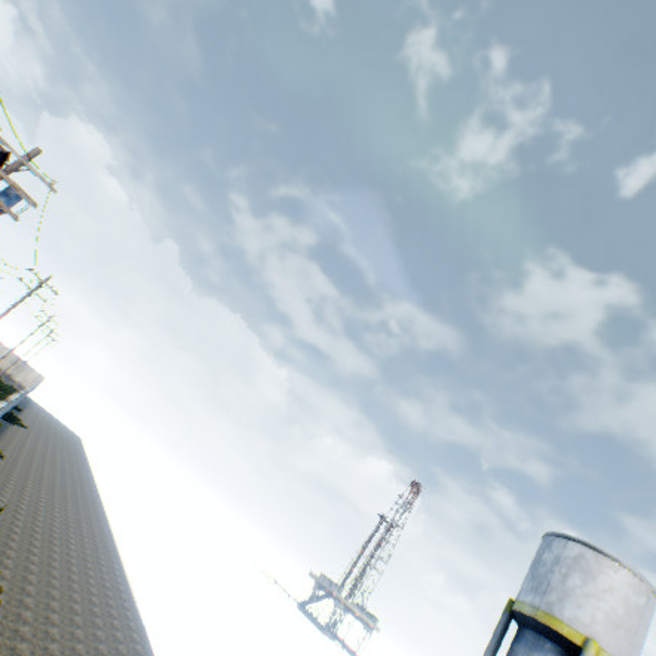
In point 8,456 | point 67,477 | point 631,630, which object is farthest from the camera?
point 67,477

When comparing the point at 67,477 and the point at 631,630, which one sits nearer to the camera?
the point at 631,630

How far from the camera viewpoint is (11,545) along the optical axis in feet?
61.1

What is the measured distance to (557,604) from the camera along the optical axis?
16.5m

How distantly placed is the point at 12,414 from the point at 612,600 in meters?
48.4

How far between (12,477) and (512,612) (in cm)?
2676

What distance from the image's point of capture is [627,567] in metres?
16.6

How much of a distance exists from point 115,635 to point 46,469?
22428mm

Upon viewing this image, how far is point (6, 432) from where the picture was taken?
3771 cm

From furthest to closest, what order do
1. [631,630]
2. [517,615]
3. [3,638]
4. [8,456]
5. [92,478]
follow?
[92,478] > [8,456] > [517,615] > [631,630] > [3,638]

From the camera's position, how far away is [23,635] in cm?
1357

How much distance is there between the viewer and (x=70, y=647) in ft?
49.0

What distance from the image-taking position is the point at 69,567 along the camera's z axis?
21.1 metres

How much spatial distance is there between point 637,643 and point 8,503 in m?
26.5

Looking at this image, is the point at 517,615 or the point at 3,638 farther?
the point at 517,615

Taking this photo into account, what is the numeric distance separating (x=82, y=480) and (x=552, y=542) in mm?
40754

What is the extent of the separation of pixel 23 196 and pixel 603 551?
22293mm

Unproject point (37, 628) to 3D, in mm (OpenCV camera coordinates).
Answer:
(-8675, 8999, 14529)

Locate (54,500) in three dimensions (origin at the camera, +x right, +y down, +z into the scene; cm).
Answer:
(-1677, 1060, 2964)

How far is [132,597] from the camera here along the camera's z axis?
24.1 metres

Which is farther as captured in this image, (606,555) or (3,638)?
(606,555)

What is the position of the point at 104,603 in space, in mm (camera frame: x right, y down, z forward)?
(-9436, 11655, 20471)

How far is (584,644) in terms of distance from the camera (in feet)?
51.1
